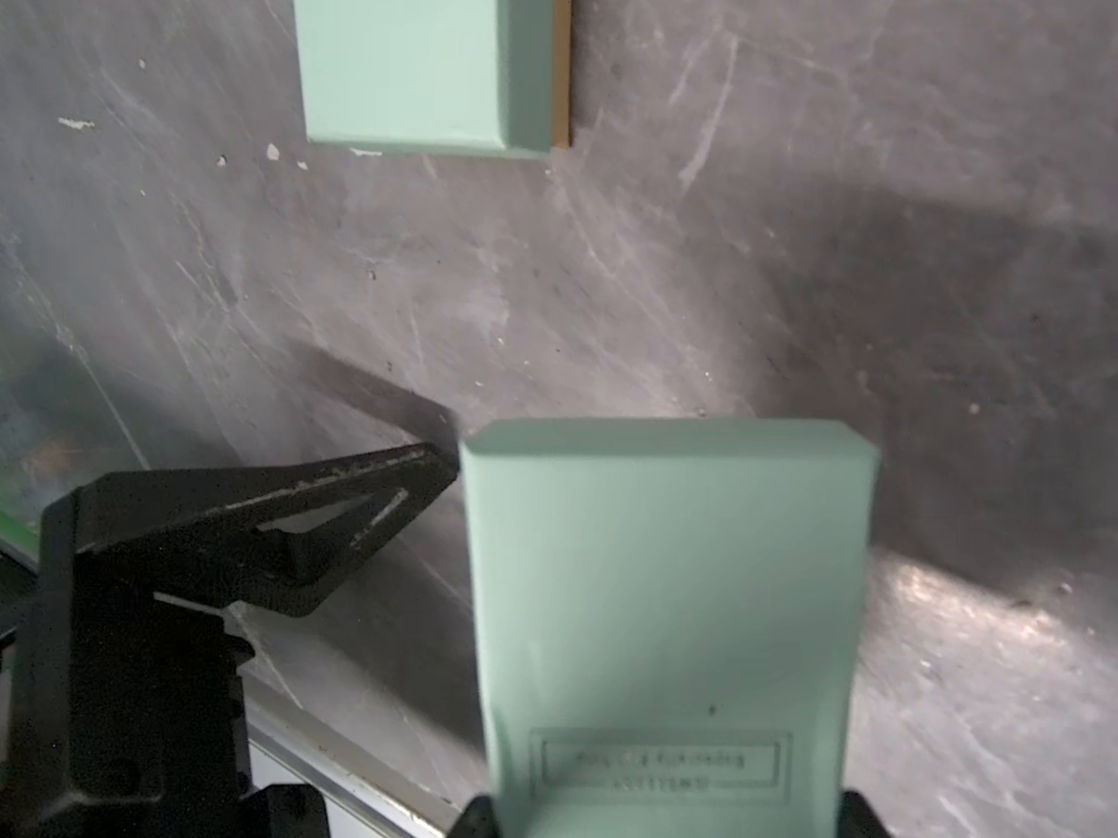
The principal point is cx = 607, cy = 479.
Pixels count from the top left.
Q1. Estimate the offset from the camera to the small framed label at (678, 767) in cm, expressed along x right, y forward, z up.
A1. 0.5, 8.9, -3.9

